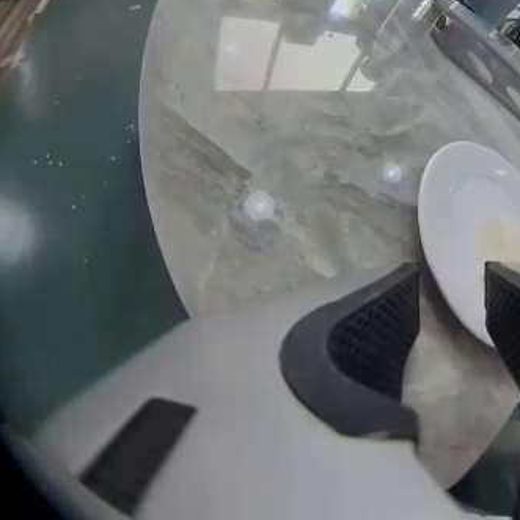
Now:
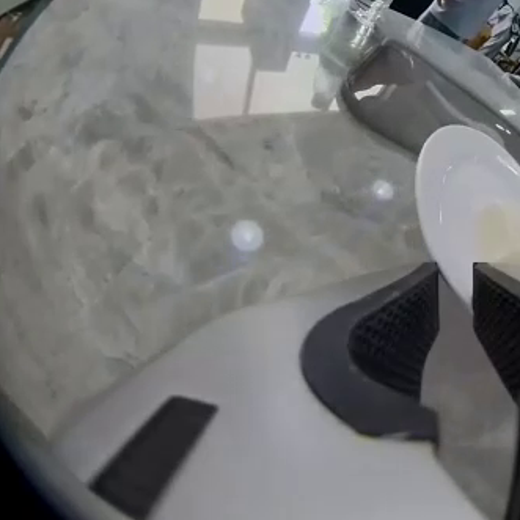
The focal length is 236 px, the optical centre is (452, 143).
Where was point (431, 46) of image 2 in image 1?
[472, 23]
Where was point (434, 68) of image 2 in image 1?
[478, 38]
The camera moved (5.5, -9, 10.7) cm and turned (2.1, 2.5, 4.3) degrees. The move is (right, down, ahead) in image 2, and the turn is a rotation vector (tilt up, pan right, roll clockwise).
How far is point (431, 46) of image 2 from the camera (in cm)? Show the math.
Match in image 1: (472, 23)
Lens distortion: too large to triangulate
Depth ≈ 53.1 cm
